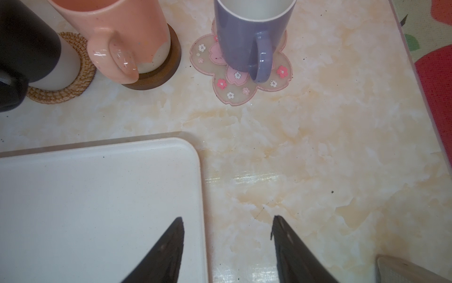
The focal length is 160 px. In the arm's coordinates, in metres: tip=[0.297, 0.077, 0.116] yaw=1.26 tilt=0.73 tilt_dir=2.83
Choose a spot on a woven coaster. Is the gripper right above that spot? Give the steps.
Woven coaster: at (73, 94)
Where the gripper would land: (227, 204)
Gap right in the picture ≈ -0.218 m
Gap up in the picture ≈ 0.133 m
Picture right, in the arm's axes = (cos(yaw), sin(yaw)) = (cos(1.26), sin(1.26)) = (0.306, 0.952)
Picture up, in the arm's axes = (-sin(yaw), cos(yaw)) = (-0.952, 0.306)
Move = gap right · picture right + gap up · picture up = -0.218 · (0.306, 0.952) + 0.133 · (-0.952, 0.306) = (-0.193, -0.167) m
New position = tip + move = (0.297, 0.077) + (-0.193, -0.167) = (0.104, -0.090) m
Distance to move = √((-0.193)² + (-0.167)²) = 0.255 m
Lined up (within 0.02 m)? 0.255 ≥ 0.02, so no
